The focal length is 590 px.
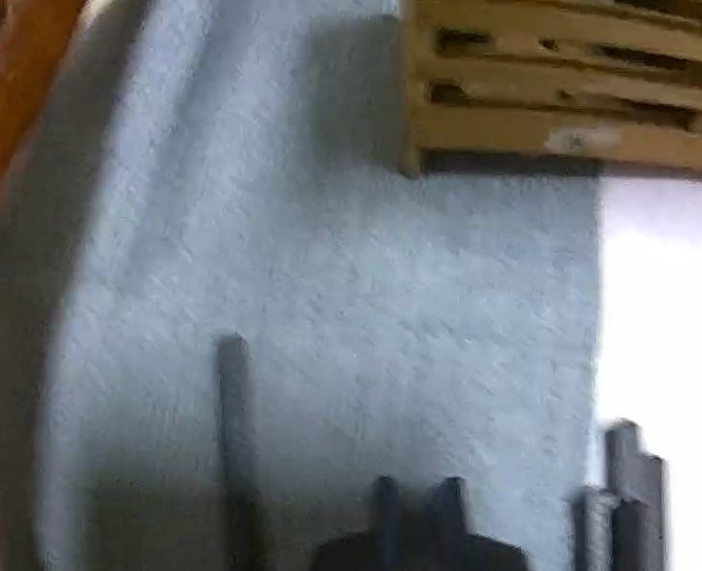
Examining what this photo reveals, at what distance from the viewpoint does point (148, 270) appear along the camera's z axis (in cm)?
14.8

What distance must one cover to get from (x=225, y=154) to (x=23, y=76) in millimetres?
72

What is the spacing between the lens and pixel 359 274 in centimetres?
14.8

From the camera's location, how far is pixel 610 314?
0.415 ft

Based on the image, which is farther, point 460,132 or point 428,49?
point 460,132

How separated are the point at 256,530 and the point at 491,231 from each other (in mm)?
95

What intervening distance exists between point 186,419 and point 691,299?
12.6cm

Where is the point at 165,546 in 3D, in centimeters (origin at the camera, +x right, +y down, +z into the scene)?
(-4.6, 6.2, 12.8)

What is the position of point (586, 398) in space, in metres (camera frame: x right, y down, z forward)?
(0.056, 0.027, 0.132)

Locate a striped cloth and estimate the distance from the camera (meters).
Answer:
[319,265], 0.149 meters

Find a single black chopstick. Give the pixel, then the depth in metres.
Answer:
[235, 428], 0.137 metres

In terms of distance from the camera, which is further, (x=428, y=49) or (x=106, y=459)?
(x=106, y=459)

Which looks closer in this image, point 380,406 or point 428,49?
point 428,49

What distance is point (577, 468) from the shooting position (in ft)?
0.42

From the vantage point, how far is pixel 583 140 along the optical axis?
13.4 centimetres

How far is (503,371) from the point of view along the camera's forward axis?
0.449ft

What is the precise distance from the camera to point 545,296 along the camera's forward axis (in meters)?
0.14

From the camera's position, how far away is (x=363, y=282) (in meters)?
0.15

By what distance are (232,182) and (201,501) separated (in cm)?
8.3
